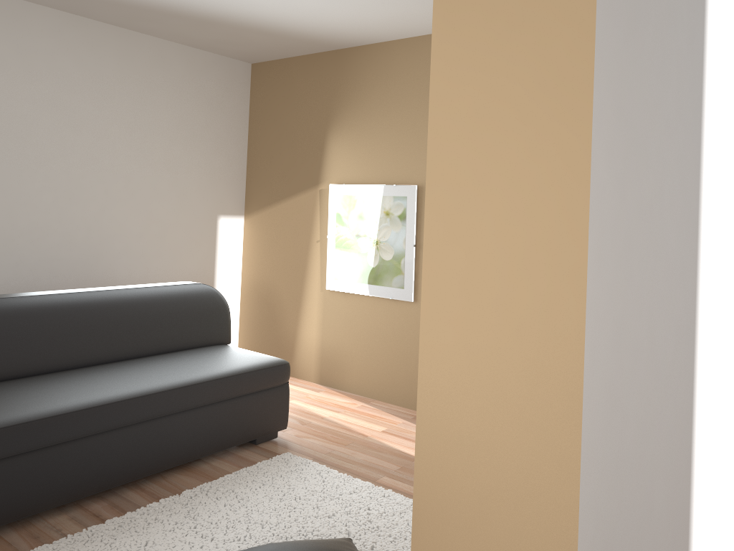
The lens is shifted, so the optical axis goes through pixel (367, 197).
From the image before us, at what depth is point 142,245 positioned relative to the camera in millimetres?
4772

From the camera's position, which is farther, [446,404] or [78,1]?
[78,1]

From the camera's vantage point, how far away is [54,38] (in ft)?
13.9

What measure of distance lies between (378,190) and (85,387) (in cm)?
236

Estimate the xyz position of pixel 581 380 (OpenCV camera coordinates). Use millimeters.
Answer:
(276, 235, 812)

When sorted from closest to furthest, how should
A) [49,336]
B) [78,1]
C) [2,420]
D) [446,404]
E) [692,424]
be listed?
1. [446,404]
2. [692,424]
3. [2,420]
4. [49,336]
5. [78,1]

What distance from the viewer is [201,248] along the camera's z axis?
5198mm

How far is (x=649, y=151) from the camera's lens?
1041 millimetres

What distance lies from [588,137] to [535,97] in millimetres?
93

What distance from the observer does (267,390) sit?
3613 mm

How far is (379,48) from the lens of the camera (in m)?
4.71

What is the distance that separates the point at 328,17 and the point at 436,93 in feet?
11.0

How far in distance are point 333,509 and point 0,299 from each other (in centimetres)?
196

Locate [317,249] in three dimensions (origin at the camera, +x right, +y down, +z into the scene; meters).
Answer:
(-0.40, 0.41, 5.00)

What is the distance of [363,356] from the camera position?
4669 millimetres

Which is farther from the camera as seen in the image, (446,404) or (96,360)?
(96,360)

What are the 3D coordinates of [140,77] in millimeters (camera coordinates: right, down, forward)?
(-1701, -896, 4729)

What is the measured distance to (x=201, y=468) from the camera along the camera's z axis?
326cm

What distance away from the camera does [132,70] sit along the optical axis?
468cm

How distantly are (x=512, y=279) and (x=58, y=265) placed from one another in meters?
4.11

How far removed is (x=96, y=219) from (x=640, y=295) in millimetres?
4197

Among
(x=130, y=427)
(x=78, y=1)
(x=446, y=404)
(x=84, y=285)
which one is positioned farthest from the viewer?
(x=84, y=285)
